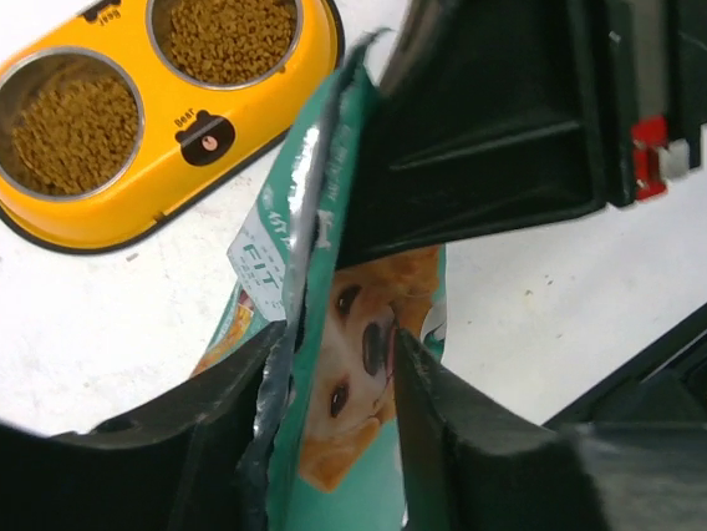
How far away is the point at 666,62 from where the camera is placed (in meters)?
0.108

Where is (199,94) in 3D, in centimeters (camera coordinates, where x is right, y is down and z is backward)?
(-13.5, -15.0, -43.3)

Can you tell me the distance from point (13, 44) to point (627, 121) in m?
0.571

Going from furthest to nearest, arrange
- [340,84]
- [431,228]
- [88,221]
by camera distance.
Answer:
[88,221], [431,228], [340,84]

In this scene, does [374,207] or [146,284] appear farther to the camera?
[146,284]

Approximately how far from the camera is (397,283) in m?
0.197

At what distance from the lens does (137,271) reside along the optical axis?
458 millimetres

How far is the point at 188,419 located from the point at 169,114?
409 millimetres

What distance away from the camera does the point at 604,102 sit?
113 millimetres

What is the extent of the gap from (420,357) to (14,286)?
0.476 m

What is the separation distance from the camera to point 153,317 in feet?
1.487

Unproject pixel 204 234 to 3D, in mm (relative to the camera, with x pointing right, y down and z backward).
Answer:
(-140, -29, -463)

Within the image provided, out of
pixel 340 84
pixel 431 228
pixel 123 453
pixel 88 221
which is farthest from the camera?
pixel 88 221

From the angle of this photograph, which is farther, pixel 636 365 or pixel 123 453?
pixel 636 365

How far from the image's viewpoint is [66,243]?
456 mm

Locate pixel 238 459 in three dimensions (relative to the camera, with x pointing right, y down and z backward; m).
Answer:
(-0.021, 0.035, -0.089)

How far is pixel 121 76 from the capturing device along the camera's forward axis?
0.438m

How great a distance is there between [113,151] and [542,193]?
406 millimetres

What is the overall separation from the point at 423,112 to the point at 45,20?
0.523 meters

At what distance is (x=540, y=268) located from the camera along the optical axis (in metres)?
0.466

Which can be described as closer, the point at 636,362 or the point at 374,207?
the point at 374,207

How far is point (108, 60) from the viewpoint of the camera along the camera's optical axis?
433mm
